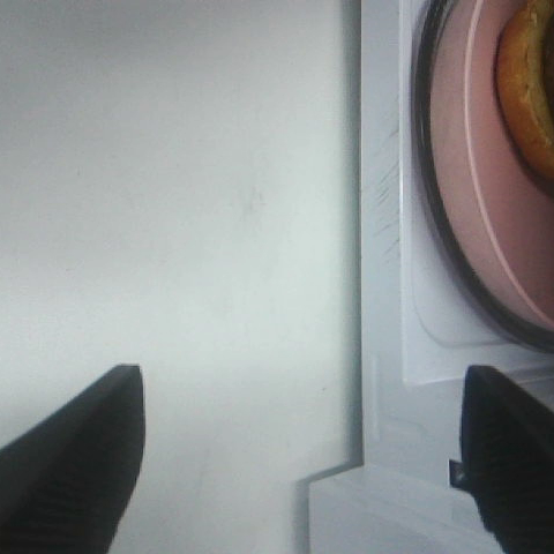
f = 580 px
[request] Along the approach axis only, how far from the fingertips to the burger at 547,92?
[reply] Approximately 194 mm.
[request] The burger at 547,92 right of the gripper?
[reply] yes
